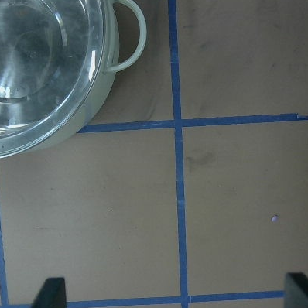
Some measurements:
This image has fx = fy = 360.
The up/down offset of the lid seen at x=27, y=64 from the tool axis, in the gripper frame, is 12.8 centimeters up.
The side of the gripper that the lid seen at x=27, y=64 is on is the left.
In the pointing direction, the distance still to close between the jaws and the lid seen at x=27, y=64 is 23.3 centimeters.
